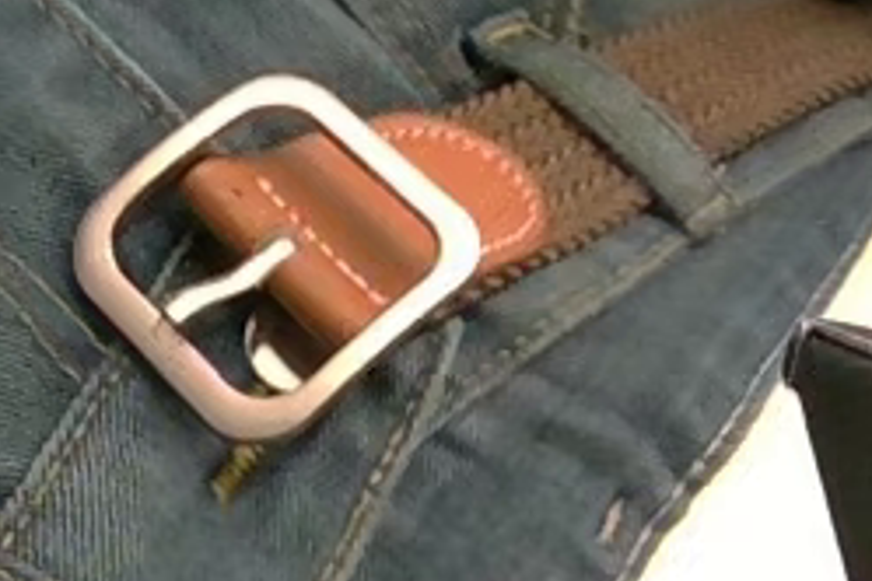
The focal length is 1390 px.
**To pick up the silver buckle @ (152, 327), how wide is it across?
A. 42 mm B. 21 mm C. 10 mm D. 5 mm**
A

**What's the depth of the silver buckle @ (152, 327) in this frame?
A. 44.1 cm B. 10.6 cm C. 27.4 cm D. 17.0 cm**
D

